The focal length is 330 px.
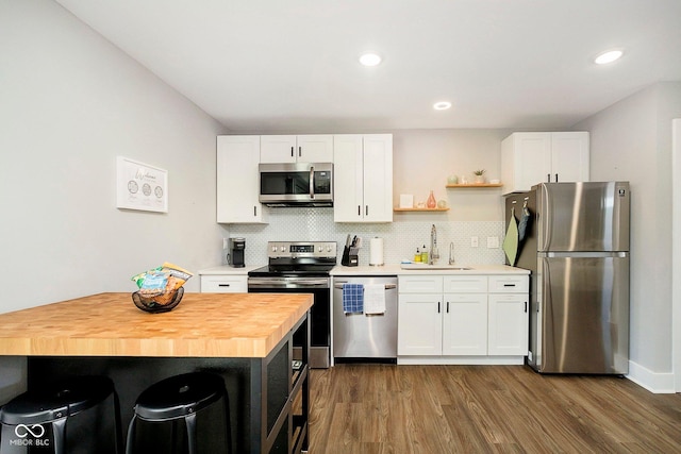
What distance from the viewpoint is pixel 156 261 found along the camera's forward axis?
2455 mm

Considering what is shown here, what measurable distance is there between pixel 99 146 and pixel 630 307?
4.21 m

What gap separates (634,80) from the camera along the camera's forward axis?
2549mm

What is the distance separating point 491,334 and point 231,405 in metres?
2.59

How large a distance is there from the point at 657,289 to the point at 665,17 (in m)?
1.98

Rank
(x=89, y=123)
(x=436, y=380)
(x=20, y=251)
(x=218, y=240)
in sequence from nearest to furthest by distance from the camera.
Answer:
(x=20, y=251) → (x=89, y=123) → (x=436, y=380) → (x=218, y=240)

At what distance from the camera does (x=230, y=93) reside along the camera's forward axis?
111 inches

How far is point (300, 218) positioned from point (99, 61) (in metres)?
2.28

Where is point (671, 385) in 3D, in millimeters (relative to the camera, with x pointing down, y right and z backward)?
(1246, 2606, -2566)

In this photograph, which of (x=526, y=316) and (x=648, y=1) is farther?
(x=526, y=316)

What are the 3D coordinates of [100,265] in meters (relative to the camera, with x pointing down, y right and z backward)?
(0.23, -1.42, -1.94)

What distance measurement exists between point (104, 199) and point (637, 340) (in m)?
4.16

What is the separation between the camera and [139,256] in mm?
2270

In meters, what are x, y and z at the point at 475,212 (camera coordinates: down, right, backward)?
(-0.17, 1.55, -3.76)

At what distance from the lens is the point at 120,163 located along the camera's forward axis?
81.5 inches

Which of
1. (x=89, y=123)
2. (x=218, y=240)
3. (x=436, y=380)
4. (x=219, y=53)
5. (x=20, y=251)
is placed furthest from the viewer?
(x=218, y=240)

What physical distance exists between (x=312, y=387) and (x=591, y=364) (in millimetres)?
2446

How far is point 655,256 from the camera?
8.55 feet

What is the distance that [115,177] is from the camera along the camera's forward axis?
204cm

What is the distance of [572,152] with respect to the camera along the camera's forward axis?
3.36 meters

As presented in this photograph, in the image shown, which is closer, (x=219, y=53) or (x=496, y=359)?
(x=219, y=53)

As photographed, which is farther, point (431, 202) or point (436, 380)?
point (431, 202)

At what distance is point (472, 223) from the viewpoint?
12.3ft
